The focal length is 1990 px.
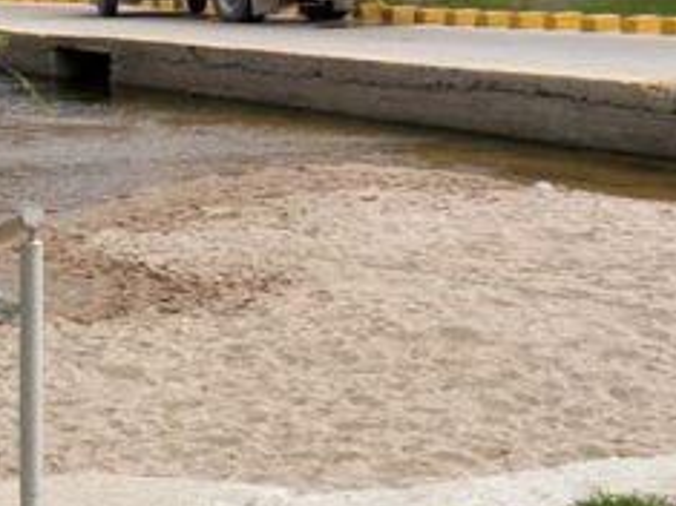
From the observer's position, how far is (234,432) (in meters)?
7.70

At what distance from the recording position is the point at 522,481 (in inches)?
233

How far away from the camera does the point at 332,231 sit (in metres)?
12.8

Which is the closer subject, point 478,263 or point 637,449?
point 637,449

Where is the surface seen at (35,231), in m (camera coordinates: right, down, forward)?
(-0.70, -0.05, 4.61)

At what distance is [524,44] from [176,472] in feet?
50.5

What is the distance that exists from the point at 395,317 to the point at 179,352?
3.85ft

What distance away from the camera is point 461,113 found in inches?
754

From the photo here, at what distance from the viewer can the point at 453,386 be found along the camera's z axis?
8442 mm

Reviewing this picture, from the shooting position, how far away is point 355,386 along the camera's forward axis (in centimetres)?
847

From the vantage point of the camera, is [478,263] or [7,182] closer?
[478,263]

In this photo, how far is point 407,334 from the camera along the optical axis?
9.46 metres

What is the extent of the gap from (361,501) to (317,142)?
1324cm

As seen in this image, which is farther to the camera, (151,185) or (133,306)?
(151,185)

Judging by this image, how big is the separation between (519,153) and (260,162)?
7.65 ft

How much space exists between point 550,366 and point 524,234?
3.70 metres

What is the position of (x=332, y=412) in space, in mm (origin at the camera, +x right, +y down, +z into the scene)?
(-24, 640, 8017)

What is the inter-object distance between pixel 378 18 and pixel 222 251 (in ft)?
48.8

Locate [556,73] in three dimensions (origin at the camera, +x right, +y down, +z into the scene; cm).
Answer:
(202, -166, 1837)

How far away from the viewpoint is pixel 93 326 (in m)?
10.1

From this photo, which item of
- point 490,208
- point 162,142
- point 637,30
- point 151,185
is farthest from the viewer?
point 637,30

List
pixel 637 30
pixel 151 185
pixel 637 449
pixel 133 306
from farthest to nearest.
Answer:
pixel 637 30
pixel 151 185
pixel 133 306
pixel 637 449

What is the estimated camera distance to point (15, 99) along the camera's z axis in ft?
75.0
